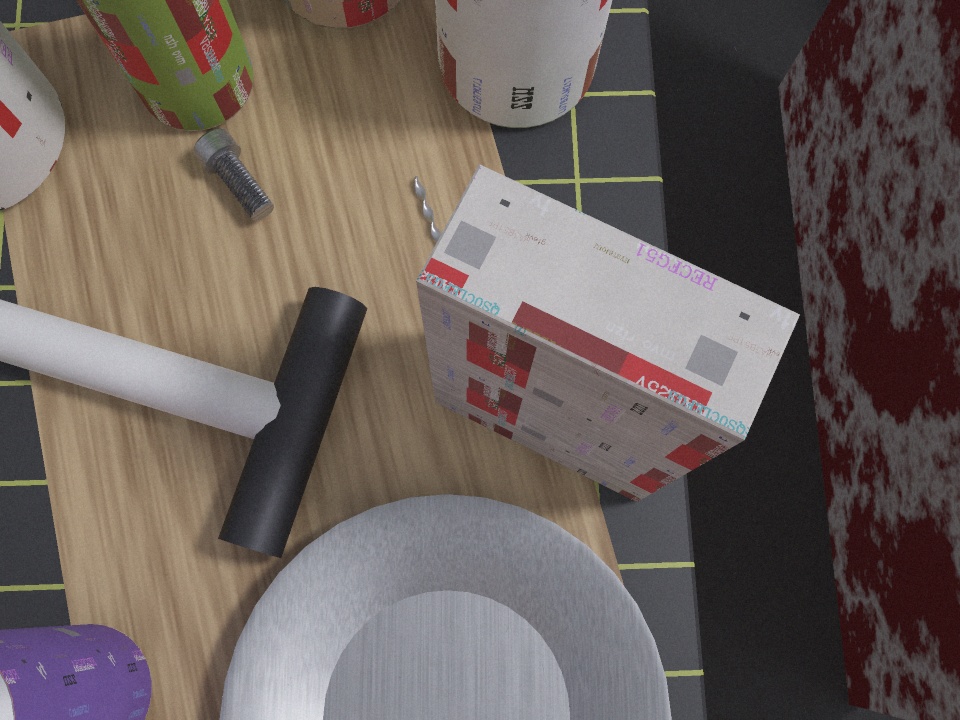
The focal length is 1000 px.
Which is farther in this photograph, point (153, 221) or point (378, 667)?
point (153, 221)

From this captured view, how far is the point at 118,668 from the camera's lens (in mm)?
369

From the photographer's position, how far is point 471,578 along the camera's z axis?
41.0 cm

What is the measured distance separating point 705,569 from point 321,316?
35.75 inches

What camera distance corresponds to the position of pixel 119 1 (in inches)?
14.10

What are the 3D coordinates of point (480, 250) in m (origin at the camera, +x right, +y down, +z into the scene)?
(0.000, -0.030, 0.270)

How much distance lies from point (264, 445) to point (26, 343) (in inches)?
4.26

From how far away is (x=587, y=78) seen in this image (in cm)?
44.7

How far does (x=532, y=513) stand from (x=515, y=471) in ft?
0.089

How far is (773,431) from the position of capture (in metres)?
1.252

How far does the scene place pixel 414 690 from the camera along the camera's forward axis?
1.317 ft

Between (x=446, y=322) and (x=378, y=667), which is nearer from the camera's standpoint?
(x=446, y=322)

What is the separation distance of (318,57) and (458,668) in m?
0.284

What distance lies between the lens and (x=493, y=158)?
460 mm

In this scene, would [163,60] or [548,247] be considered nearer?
[548,247]

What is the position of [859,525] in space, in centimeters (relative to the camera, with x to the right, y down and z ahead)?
(42.9, 18.7, 113.0)

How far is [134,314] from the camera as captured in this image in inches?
17.35
